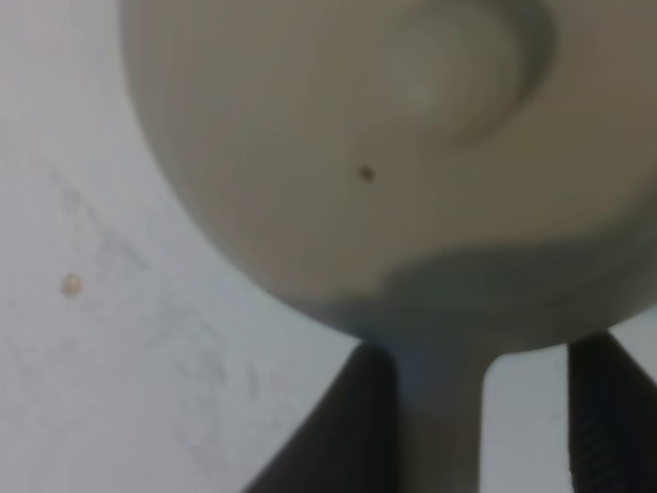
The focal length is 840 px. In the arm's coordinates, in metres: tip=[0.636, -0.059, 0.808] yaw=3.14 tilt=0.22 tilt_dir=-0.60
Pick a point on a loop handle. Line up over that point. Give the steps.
Loop handle: at (439, 410)
Spot straight below the gripper: (462, 372)
Error right in the picture ≈ -0.001 m
Error up in the picture ≈ 0.002 m
Picture right, in the arm's axes = (cos(yaw), sin(yaw)) = (cos(3.14), sin(3.14)) = (-1.000, 0.002)
Picture up, in the arm's axes = (-sin(yaw), cos(yaw)) = (-0.002, -1.000)
Move = error right × picture right + error up × picture up = -0.001 × (-1.000, 0.002) + 0.002 × (-0.002, -1.000) = (0.001, -0.002) m
Target = tip + move = (0.636, -0.059) + (0.001, -0.002) = (0.637, -0.061) m
Length of the move = √(0.001² + (-0.002)²) = 0.002 m
Lined up to begin with (within 0.02 m)? 0.002 < 0.02, so yes
